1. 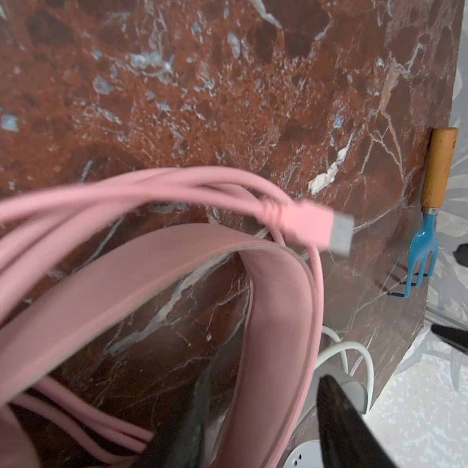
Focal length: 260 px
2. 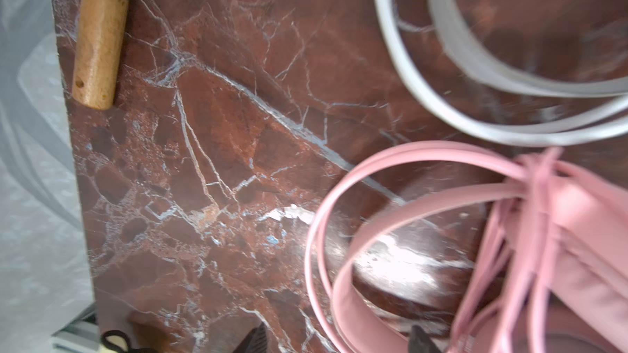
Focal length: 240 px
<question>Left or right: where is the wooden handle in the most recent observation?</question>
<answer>left</answer>
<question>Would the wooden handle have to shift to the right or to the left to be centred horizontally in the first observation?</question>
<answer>left</answer>
